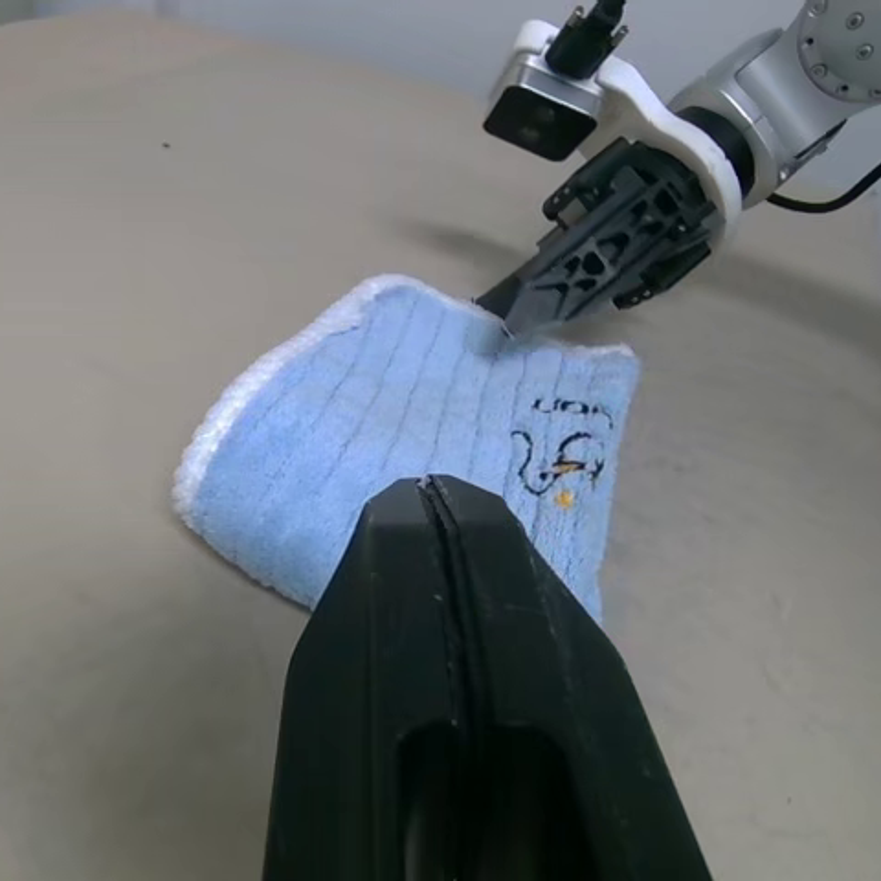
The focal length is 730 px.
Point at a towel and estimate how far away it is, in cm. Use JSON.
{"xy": [406, 384], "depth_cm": 26.8}
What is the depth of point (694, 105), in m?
0.302
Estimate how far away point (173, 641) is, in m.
0.191
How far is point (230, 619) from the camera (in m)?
0.199
